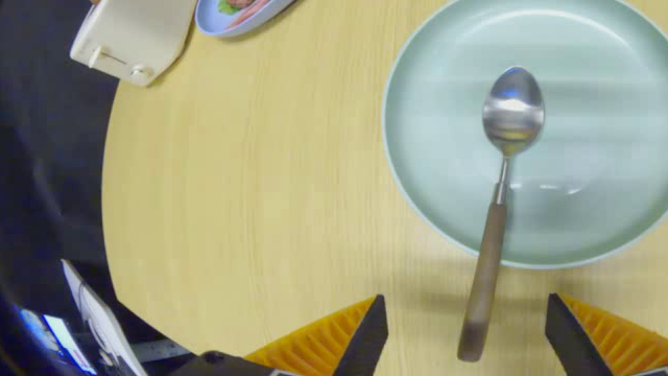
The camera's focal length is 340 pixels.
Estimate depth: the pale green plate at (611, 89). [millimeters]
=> about 146 millimeters
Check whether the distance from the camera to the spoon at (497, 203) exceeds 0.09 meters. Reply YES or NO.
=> YES
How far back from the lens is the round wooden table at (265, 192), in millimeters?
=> about 290 millimeters
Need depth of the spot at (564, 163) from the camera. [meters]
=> about 0.163 meters
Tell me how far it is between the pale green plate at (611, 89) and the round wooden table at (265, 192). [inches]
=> about 11.0 inches
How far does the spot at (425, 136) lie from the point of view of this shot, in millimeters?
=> about 206 millimeters
